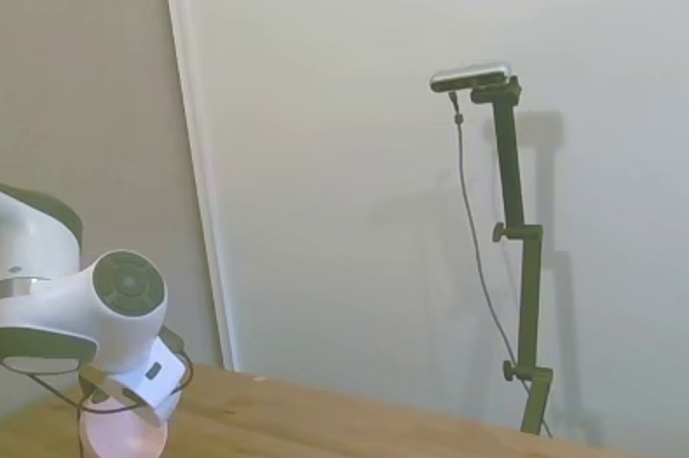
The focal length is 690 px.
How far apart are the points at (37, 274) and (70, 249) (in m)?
0.052
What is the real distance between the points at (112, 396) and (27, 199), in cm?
26.9
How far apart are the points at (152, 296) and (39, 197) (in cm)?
15.9
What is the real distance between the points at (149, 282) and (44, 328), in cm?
10.4
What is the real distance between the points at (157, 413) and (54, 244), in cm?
22.9
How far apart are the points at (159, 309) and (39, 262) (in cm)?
12.4
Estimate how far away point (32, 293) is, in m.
0.632
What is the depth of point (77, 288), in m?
0.627
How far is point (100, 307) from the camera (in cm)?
62.0
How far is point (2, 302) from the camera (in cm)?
62.9
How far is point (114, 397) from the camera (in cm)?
82.2
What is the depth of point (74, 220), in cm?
70.7
